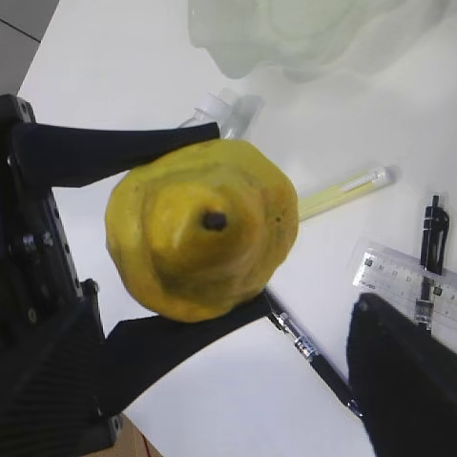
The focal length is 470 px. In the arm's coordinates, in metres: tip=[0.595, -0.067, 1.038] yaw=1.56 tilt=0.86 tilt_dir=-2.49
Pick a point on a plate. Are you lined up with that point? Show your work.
Plate: at (298, 33)
Spot straight below the gripper: (422, 309)
Error right in the picture ≈ -0.089 m
Error up in the picture ≈ 0.251 m
Picture right, in the arm's axes = (cos(yaw), sin(yaw)) = (cos(1.56), sin(1.56)) = (0.011, 1.000)
Picture up, in the arm's axes = (-sin(yaw), cos(yaw)) = (-1.000, 0.011)
Move = error right * picture right + error up * picture up = -0.089 * (0.011, 1.000) + 0.251 * (-1.000, 0.011) = (-0.252, -0.086) m
Target = tip + move = (0.595, -0.067) + (-0.252, -0.086) = (0.343, -0.153) m
Distance to move = sqrt((-0.252)^2 + (-0.086)^2) = 0.266 m
Lined up (within 0.02 m)? 0.266 >= 0.02, so no
